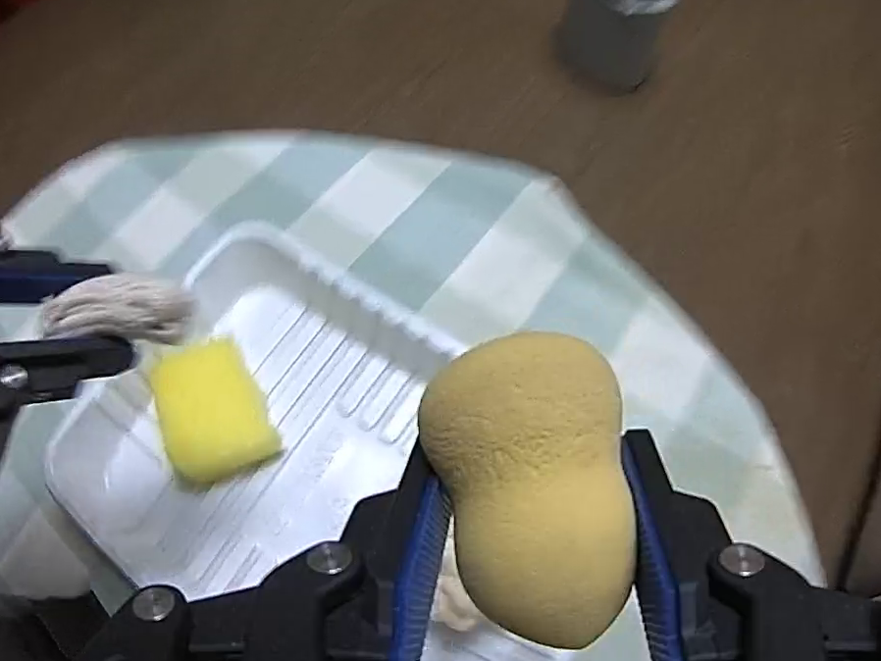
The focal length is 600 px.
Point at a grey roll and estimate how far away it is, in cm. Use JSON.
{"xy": [124, 305], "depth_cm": 17.0}
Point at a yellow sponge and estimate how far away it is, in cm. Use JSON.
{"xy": [211, 410], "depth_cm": 26.8}
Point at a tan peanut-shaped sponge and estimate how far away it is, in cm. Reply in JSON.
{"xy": [530, 477], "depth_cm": 9.4}
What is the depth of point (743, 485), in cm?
31.3
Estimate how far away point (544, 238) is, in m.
0.382
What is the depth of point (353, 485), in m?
0.285
